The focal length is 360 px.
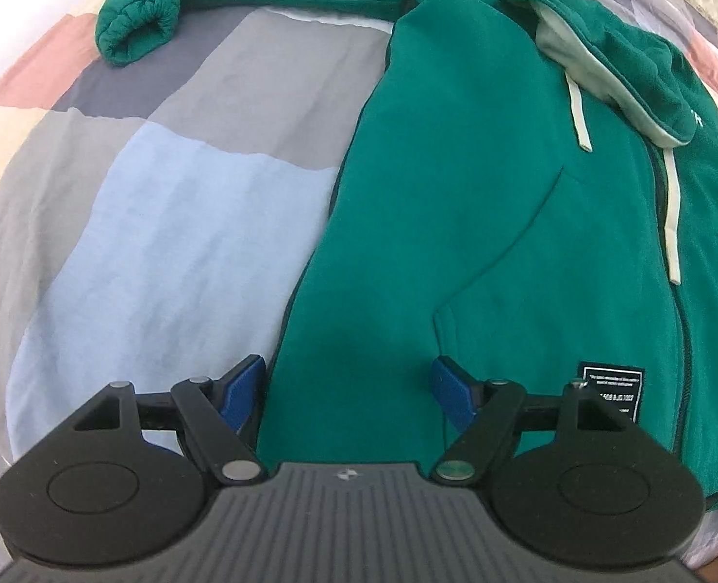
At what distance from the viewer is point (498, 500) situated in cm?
5.2

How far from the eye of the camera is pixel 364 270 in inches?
7.04

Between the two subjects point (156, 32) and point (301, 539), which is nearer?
point (301, 539)

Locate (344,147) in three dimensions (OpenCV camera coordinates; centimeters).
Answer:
(-0.9, -9.3, 22.5)

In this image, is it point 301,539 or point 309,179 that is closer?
point 301,539

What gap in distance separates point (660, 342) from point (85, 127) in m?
0.47

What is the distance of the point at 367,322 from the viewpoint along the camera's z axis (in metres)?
0.17

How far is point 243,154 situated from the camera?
0.22 m

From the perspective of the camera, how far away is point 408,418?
0.16 meters

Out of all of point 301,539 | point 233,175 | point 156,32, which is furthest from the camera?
point 156,32

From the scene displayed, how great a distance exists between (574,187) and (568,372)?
0.13m

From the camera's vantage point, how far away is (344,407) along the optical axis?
16.0 cm

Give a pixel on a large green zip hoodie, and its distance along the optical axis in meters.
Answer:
[472, 206], 0.202 meters

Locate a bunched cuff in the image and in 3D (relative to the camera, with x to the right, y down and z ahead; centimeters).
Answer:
[134, 27], at (-20.7, -24.3, 22.2)

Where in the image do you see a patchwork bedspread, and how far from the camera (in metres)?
(156, 226), 0.193 metres

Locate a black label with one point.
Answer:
(612, 383)

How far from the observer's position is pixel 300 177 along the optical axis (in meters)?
0.21

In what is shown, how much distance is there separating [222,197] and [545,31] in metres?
0.33

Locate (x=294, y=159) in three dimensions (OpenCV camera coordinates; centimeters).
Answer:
(-4.0, -8.3, 21.9)

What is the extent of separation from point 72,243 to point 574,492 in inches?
10.55

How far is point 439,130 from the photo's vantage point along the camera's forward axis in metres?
0.21
